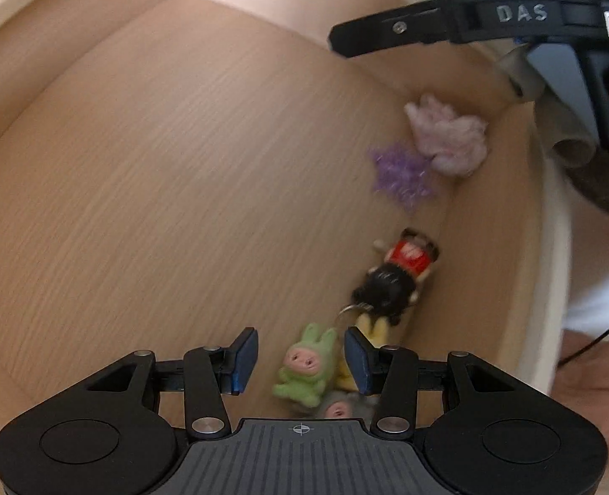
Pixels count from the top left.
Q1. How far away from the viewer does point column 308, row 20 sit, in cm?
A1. Approx. 25.1 centimetres.

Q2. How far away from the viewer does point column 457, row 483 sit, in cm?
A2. Approx. 3.8 centimetres.

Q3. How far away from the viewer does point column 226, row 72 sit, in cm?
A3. Approx. 23.6 centimetres.

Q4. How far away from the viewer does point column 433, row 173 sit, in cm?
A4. Approx. 25.9 centimetres.

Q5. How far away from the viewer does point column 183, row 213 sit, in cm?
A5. Approx. 19.6 centimetres.

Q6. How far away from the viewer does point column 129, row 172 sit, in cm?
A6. Approx. 19.2 centimetres.

